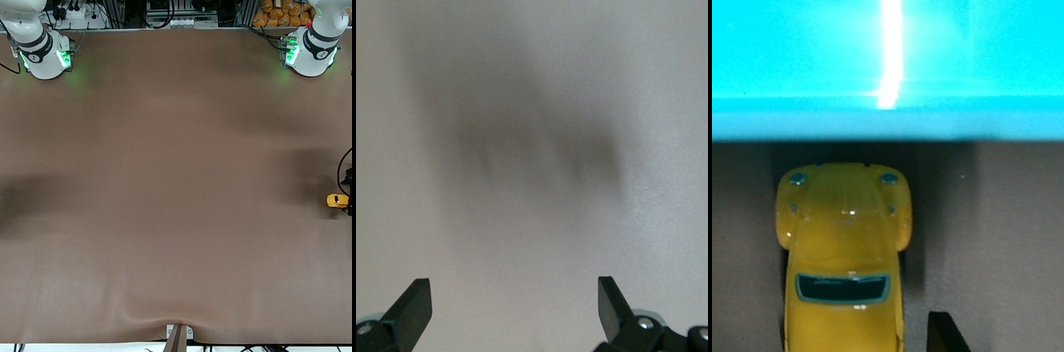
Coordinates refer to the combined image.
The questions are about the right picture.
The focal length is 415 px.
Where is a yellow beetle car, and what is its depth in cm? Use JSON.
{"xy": [843, 302], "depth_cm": 13.3}
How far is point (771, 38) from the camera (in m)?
0.156
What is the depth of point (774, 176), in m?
0.164
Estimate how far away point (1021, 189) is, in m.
0.161
